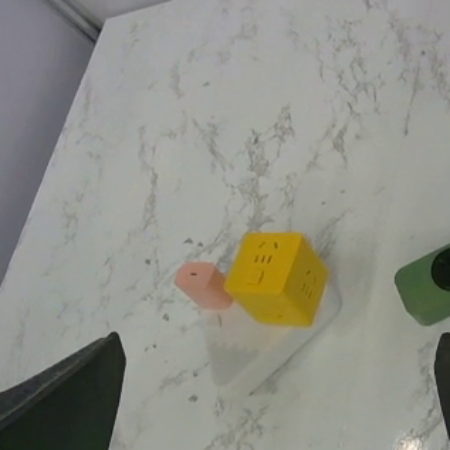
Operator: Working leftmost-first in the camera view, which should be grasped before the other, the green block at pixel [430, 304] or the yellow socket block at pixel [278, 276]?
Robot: The yellow socket block
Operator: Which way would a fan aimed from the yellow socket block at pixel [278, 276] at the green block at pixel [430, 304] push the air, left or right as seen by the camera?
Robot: Right
